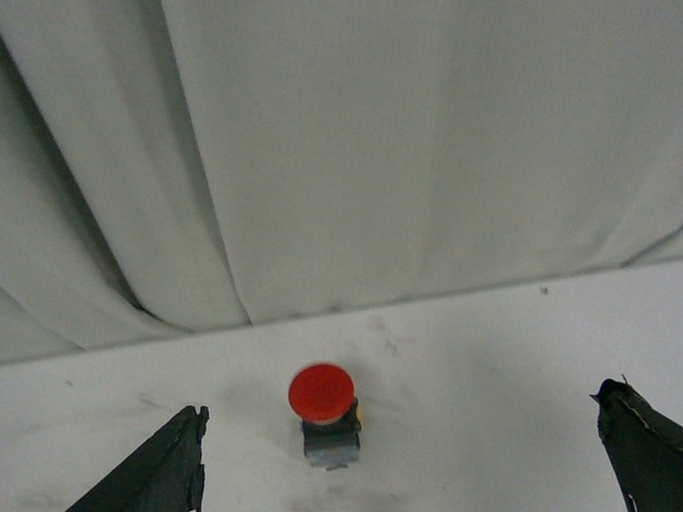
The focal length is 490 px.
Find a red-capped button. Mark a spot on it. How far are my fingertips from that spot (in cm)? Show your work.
Where the fingertips would meet: at (381, 408), depth ≈ 10.0 cm
Red-capped button: at (321, 391), depth ≈ 27.9 cm
Ahead = object depth − fingertip depth = 27.9 − 10.0 = 17.9 cm
Right of the fingertips ≈ -2.0 cm
Down from the fingertips ≈ 3.1 cm
Total distance = √(ahead² + right² + down²) = √(17.9² + (-2.0)² + 3.1²) = 18.3 cm
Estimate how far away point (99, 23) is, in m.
0.20
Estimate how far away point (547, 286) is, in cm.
41.2
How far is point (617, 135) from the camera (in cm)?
28.1
